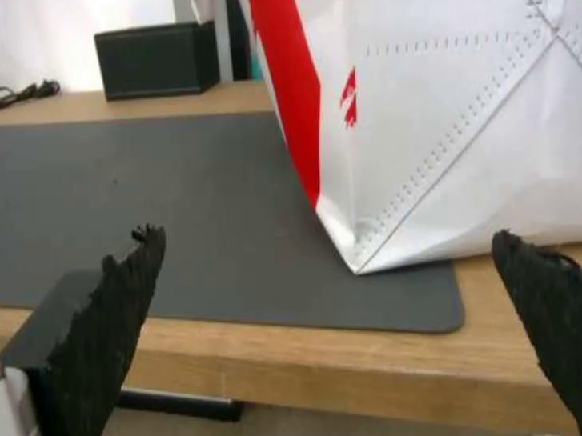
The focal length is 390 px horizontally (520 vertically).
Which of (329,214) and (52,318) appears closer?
(52,318)

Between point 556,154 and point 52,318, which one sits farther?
point 556,154

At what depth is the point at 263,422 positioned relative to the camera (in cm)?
120.2

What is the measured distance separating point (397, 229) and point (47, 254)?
0.262 m

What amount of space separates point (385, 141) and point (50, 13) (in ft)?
3.165

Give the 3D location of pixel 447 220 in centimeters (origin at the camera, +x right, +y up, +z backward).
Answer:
(9.3, -0.1, -23.2)

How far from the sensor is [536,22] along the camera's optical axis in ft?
0.655

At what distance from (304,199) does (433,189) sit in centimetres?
11.6

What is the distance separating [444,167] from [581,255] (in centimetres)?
9.6

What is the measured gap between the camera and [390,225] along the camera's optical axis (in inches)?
9.12

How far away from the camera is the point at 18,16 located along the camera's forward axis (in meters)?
0.921

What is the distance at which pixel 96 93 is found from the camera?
893 mm

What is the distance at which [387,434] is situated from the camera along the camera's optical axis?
3.757ft

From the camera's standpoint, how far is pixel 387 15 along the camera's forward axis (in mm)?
201

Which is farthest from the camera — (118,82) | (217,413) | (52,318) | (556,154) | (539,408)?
(217,413)

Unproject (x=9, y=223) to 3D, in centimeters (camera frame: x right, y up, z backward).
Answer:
(-25.4, -0.4, -35.1)

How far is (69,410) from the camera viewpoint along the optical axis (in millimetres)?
77

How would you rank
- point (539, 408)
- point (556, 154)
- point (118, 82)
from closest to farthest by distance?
point (539, 408)
point (556, 154)
point (118, 82)

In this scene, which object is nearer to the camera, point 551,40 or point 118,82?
point 551,40

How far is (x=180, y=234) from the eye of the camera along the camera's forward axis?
29.3 centimetres

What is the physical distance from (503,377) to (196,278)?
17.3 centimetres

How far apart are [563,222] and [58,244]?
358 mm

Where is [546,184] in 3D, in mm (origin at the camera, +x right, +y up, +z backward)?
(148, 15, -224)
